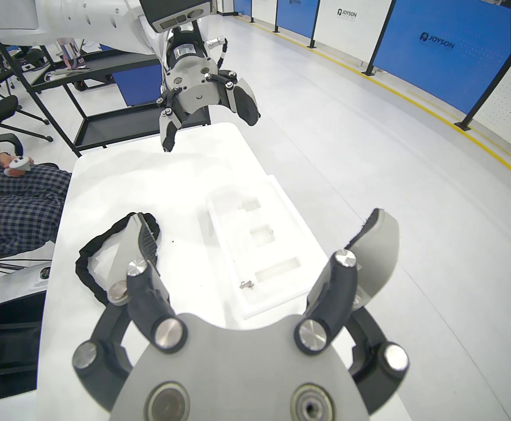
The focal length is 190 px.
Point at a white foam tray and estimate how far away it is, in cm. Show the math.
Location: (268, 247)
Endpoints: (252, 184), (286, 301)
Size in the image = √((286 − 252)² + (301 − 184)²) = 122 px
Actual size ≈ 29.2 cm
Depth = focal length × actual size / size in the image = 190 × 29.2 / 122 = 45.5 cm
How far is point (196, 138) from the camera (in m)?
0.712
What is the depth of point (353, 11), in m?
2.499
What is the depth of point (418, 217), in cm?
120.6
